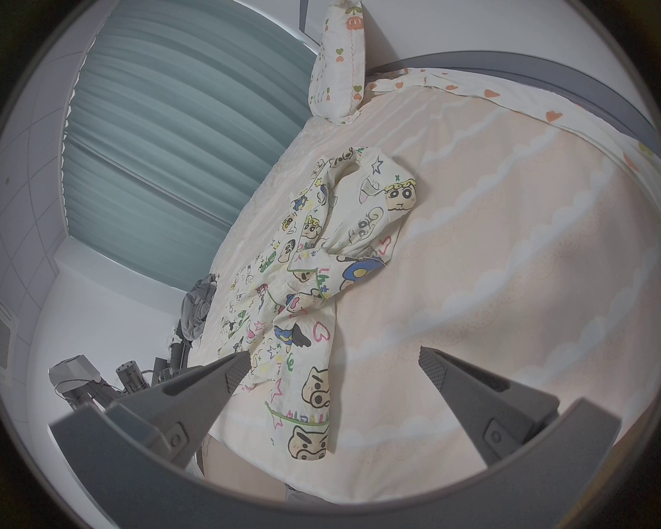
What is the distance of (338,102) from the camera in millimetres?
412

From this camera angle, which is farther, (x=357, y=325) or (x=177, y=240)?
(x=177, y=240)

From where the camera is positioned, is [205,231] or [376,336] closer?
[376,336]

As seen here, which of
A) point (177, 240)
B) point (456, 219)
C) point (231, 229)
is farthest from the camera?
point (177, 240)

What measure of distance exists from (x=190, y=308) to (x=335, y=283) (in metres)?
1.051

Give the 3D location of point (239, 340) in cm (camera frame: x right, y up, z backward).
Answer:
(-18.6, -15.6, -32.6)

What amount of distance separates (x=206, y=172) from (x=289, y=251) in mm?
1610

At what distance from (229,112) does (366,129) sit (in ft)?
4.421

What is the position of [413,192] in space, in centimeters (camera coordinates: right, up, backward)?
(8.4, 7.2, -16.0)

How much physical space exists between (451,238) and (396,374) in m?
0.124

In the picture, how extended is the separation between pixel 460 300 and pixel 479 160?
14.7cm

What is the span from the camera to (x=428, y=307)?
13.0 centimetres

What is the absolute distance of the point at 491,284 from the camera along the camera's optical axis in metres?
0.101

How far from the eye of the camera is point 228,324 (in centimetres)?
44.6

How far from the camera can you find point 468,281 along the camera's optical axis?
11.5cm

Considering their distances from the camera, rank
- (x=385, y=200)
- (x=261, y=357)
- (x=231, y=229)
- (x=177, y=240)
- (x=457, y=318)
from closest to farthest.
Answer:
(x=457, y=318) → (x=385, y=200) → (x=261, y=357) → (x=231, y=229) → (x=177, y=240)

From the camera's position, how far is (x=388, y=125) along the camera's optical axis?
0.950 feet

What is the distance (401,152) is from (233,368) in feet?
1.009

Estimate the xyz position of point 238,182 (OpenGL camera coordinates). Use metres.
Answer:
(-0.822, 0.743, -1.413)

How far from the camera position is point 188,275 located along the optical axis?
6.953 ft

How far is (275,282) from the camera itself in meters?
0.261

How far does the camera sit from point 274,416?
0.146m

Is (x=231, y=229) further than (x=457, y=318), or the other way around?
(x=231, y=229)
